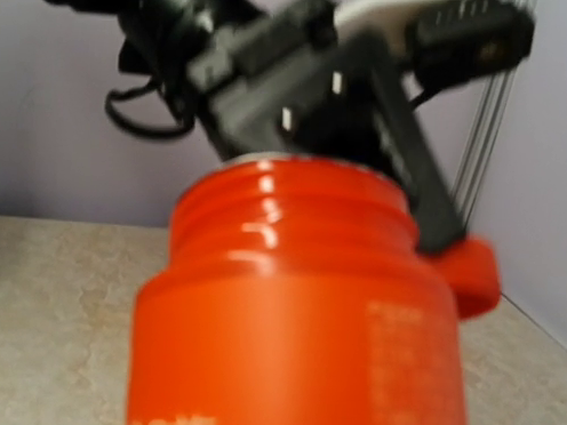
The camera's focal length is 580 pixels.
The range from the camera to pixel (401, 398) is 6.5 centimetres.
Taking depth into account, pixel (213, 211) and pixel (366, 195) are 2.2 centimetres apart.
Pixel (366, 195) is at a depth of 8.2 centimetres.
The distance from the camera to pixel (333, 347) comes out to 6.5 centimetres.
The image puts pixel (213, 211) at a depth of 8.2 centimetres.
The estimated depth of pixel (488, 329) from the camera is 70.9 centimetres.
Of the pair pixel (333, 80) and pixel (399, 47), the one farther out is pixel (399, 47).
